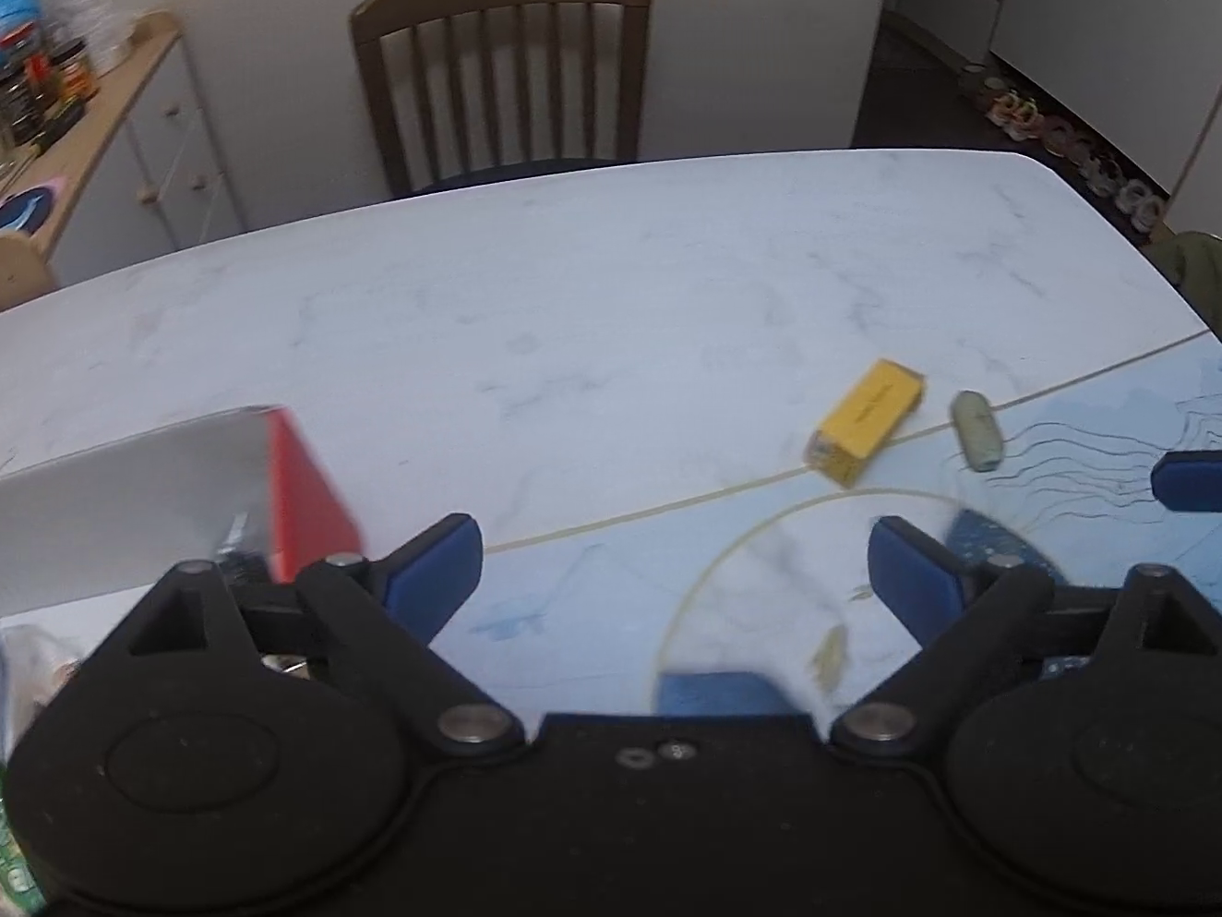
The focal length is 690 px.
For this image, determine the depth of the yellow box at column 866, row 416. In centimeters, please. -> ~35.4 centimeters
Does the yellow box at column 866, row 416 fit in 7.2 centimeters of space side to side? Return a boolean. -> True
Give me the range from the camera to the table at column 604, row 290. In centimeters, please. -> ~44.7 centimeters
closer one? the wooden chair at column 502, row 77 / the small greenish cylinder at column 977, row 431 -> The small greenish cylinder
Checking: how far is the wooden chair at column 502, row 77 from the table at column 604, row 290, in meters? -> ~0.728 meters
